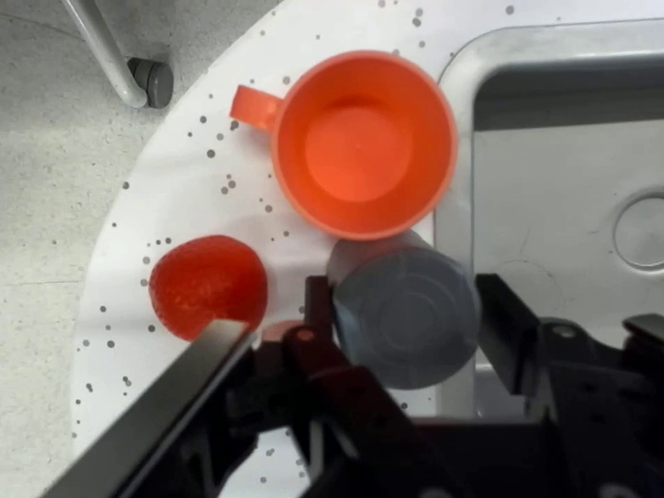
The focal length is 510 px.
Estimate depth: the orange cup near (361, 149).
About 19.5 cm.
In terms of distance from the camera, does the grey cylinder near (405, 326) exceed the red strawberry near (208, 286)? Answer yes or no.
No
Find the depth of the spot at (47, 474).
About 84.9 cm.
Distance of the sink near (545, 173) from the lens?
It's roughly 26.1 cm from the lens.
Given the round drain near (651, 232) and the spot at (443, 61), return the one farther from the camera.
The round drain near (651, 232) lies farther out.
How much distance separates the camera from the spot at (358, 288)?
I'd say 14.5 cm.
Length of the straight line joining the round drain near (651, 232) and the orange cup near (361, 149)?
The distance is about 17.3 cm.
